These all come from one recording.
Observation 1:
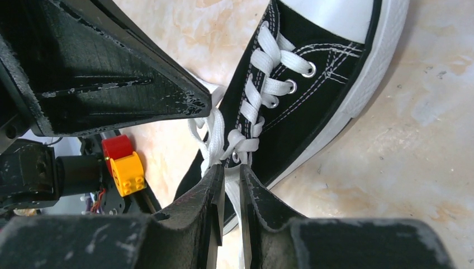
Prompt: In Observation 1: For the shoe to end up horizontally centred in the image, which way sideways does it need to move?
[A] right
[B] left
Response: [B]

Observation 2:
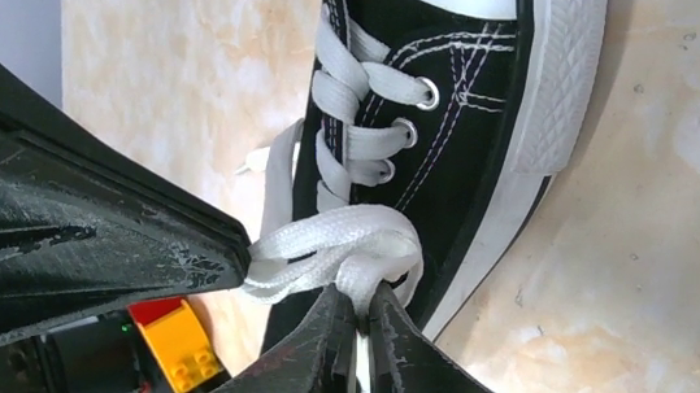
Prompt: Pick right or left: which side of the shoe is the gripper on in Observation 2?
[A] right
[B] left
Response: [B]

